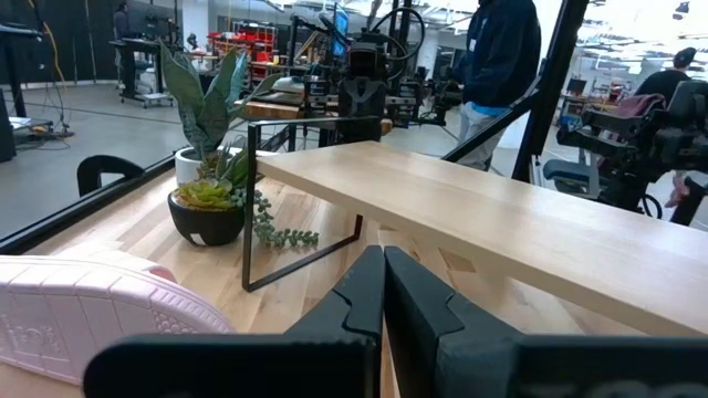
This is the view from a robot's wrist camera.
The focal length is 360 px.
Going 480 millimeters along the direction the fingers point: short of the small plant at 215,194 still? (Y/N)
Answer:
N
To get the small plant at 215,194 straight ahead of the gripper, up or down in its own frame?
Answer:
down
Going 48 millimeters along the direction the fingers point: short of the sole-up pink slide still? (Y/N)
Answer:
Y
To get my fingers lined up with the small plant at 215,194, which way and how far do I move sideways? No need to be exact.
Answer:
left: 188 millimeters
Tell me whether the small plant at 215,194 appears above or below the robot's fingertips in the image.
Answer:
above
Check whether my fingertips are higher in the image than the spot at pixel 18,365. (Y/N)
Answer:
Y
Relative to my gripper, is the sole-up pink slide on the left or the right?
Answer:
left
